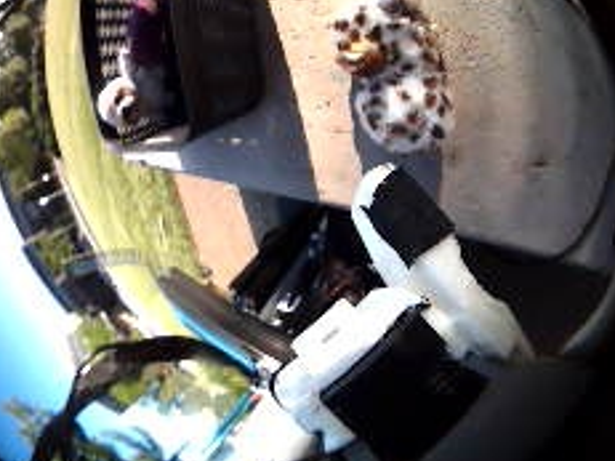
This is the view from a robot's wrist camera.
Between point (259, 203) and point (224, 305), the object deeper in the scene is point (259, 203).
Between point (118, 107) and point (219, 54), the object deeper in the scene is point (118, 107).
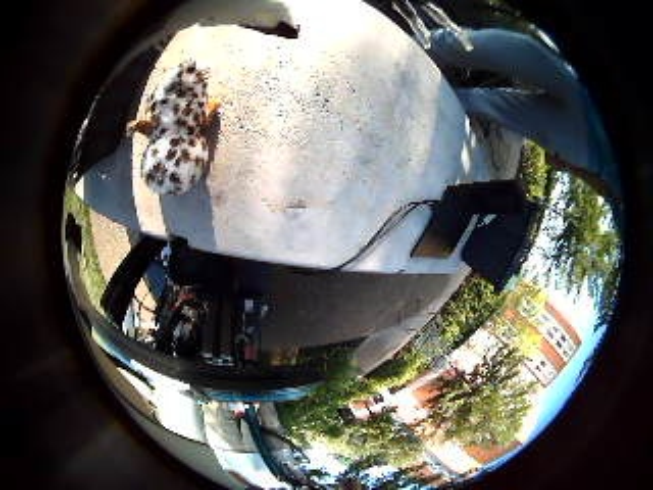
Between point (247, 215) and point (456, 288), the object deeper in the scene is point (456, 288).
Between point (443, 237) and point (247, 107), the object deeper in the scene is point (443, 237).
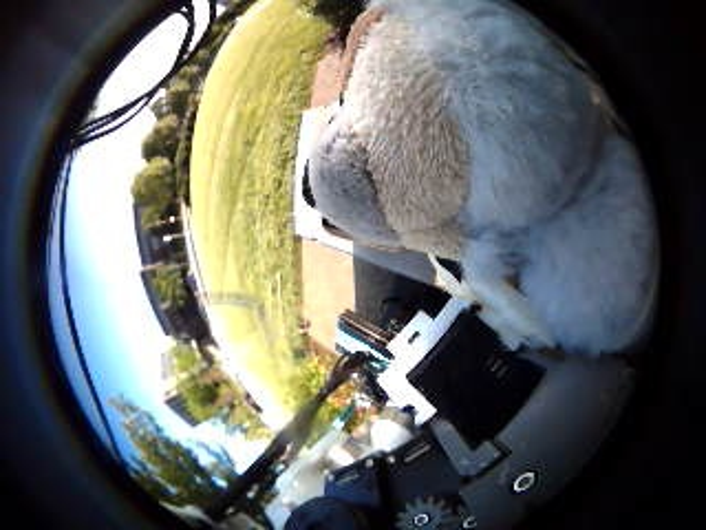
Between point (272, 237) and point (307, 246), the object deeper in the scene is point (272, 237).
